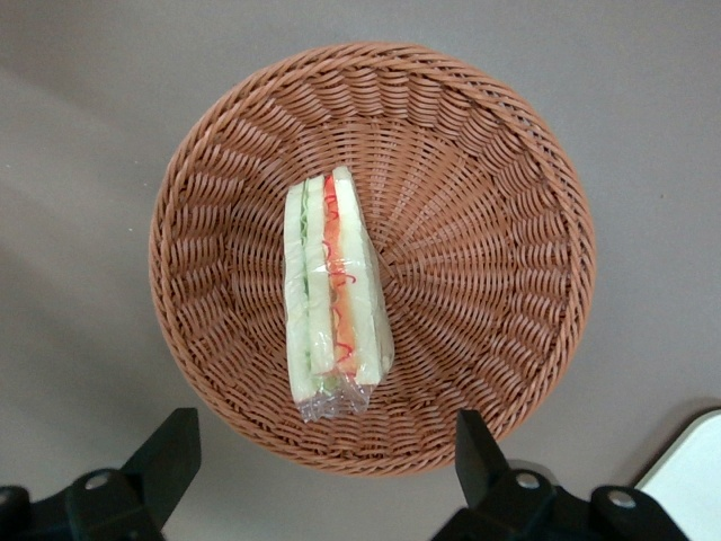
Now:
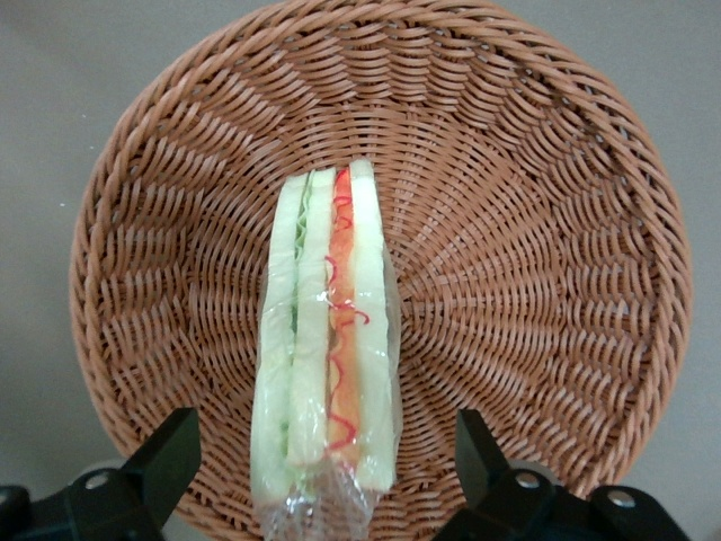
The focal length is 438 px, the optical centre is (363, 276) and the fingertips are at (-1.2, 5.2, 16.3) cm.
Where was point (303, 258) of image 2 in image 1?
[307, 244]
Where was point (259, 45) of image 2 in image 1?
[256, 99]
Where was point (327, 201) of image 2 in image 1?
[319, 200]
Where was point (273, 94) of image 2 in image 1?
[270, 127]
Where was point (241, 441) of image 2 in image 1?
[285, 385]
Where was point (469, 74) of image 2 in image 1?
[409, 92]
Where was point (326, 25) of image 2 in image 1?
[299, 78]
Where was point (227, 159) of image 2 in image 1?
[244, 179]
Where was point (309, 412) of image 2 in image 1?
[320, 340]
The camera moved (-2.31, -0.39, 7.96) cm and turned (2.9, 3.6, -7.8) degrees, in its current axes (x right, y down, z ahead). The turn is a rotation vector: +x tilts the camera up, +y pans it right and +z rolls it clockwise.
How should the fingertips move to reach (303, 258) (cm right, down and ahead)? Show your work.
Match in image 1: (307, 244)
Lens distortion: small
Corrected for the turn = (307, 244) rotated by (-2.9, -3.6, 7.8) degrees = (282, 257)
Shift in x = 282 - 303 = -21 px
Pixels from centre = 282 - 363 = -81 px
Depth = (focal length × move right - pixels from centre × move ahead) / shift = (438 × (-2.31) - (-81) × 7.96) / (-21) = (-1011.78 - (-644.76)) / (-21) = -367.02 / (-21) = 17.5 cm
Right of the camera = (x - centre x) × depth / focal length = (303 - 363) × 17.5 / 438 = -2.4 cm
Down from the camera = (y - centre y) × depth / focal length = (258 - 276) × 17.5 / 438 = -0.7 cm
Offset = (right, down, depth) - fingertips = (-2.4, -0.7, 17.5) - (-1.2, 5.2, 16.3) = (-1.2, -5.9, 1.2) cm
Is that point where the fingertips would close? no
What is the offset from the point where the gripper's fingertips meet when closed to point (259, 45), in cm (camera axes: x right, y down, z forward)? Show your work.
Match in image 1: (256, 99)
Lens distortion: small
Corrected for the turn = (256, 99) rotated by (-2.9, -3.6, 7.8) degrees = (252, 107)
Shift in y = 107 - 45 = 62 px
Pixels from centre = 107 - 276 = -169 px
Depth = (focal length × move down - pixels from centre × move ahead) / shift = (438 × (-0.39) - (-169) × 7.96) / 62 = (-170.82 - (-1345.24)) / 62 = 1174.42 / 62 = 18.9 cm
Right of the camera = (x - centre x) × depth / focal length = (259 - 363) × 18.9 / 438 = -4.5 cm
Down from the camera = (y - centre y) × depth / focal length = (45 - 276) × 18.9 / 438 = -10.0 cm
Offset = (right, down, depth) - fingertips = (-4.5, -10.0, 18.9) - (-1.2, 5.2, 16.3) = (-3.3, -15.2, 2.6) cm
Is that point where the fingertips would close? no
